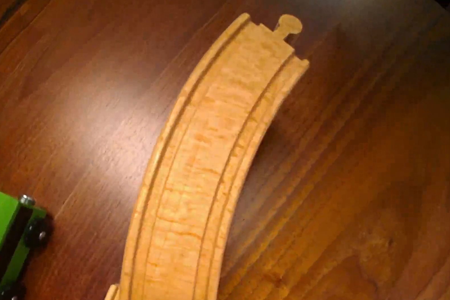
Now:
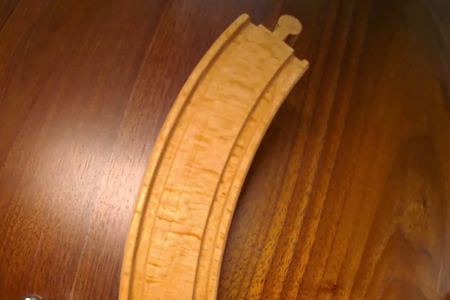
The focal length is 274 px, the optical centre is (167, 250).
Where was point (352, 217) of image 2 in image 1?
[317, 229]
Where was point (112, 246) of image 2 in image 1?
[110, 180]
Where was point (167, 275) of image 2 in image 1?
moved
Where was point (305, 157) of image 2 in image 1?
[297, 164]
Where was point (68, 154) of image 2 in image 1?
[102, 91]
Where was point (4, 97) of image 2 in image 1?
[66, 25]
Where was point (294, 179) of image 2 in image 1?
[280, 178]
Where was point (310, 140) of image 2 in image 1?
[308, 151]
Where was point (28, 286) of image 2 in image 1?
[29, 189]
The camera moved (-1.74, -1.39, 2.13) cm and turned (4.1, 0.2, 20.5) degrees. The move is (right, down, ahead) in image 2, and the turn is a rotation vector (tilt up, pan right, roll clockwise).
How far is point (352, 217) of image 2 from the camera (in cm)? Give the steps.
Same point in image 1: (317, 229)
Lens distortion: too large to triangulate
Estimated depth: about 13.4 cm
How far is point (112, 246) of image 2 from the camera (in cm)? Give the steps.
Same point in image 1: (110, 180)
Lens distortion: small
Corrected for the turn = (110, 180) rotated by (-4.1, -0.2, -20.5) degrees = (93, 224)
Disparity in y = 224 - 246 = -22 px
Pixels from centre = 224 - 250 = -26 px
Depth = (focal length * move down - pixels from centre * move ahead) / disparity = (274 * (-1.39) - (-26) * 2.13) / (-22) = (-380.86 - (-55.38)) / (-22) = -325.48 / (-22) = 14.8 cm
